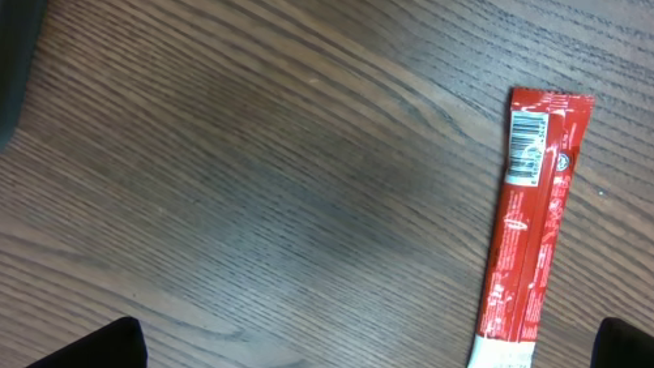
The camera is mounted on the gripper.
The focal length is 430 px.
Tell me how far into the scene the point at [158, 69] sits, measured from the camera.
A: 43.7 centimeters
B: 9.4 centimeters
C: 4.4 centimeters
D: 20.3 centimeters
=> D
Measure how far the point at [136, 231] and the point at [127, 11] are from each other.
A: 10.7 centimeters
B: 5.7 centimeters
=> A
Is distance camera to the point at [293, 345] smaller than 30 centimeters?
A: Yes
B: No
=> A
